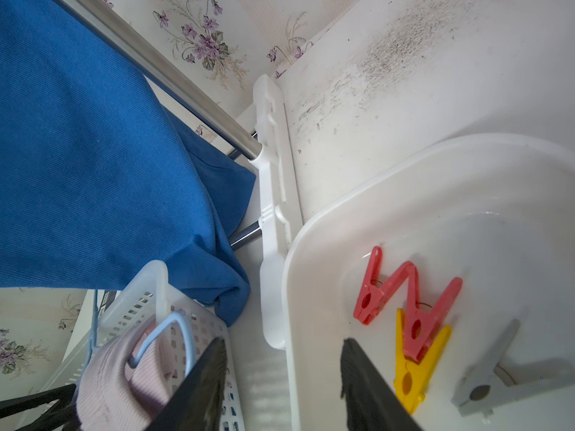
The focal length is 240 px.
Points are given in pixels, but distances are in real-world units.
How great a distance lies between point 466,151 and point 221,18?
0.462 metres

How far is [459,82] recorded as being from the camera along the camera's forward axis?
0.227 m

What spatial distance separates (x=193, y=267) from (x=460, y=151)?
24.0 centimetres

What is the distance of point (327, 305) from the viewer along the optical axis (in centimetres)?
19.3

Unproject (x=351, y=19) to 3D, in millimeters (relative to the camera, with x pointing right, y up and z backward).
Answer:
(101, 291, -385)

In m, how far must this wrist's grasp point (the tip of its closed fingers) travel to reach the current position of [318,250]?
0.100

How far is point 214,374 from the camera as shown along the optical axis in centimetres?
7.5

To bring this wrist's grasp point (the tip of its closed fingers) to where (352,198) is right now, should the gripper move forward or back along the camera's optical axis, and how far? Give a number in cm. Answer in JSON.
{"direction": "forward", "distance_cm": 7.3}

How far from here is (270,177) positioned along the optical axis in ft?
0.899

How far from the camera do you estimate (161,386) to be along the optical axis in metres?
0.151

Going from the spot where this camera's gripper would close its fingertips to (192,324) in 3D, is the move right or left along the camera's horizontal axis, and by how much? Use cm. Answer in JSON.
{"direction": "left", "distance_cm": 8.4}

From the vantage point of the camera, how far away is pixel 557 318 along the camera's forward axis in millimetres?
131

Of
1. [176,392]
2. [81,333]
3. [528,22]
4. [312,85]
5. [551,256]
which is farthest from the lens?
[81,333]

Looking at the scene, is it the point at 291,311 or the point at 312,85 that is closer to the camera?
the point at 291,311

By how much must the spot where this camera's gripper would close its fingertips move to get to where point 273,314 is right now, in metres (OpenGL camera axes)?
(-0.009, -0.025, -0.102)

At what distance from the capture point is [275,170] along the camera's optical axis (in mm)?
287

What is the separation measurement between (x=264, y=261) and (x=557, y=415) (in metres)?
0.191

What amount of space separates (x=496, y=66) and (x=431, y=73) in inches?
2.06

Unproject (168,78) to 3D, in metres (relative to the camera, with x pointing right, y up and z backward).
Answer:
(-0.104, 0.110, -0.205)

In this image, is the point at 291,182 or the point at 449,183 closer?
the point at 449,183

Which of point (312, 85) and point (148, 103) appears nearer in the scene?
point (148, 103)

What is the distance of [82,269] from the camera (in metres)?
0.226

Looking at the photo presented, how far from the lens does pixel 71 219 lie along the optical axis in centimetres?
22.3

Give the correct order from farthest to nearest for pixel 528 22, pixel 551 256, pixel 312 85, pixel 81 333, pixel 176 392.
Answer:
pixel 81 333 > pixel 312 85 > pixel 528 22 > pixel 551 256 > pixel 176 392

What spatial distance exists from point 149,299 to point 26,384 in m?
0.719

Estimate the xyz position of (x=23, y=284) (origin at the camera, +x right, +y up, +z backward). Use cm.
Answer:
(-22.8, -5.6, -20.2)

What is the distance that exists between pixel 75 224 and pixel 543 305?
0.355 m
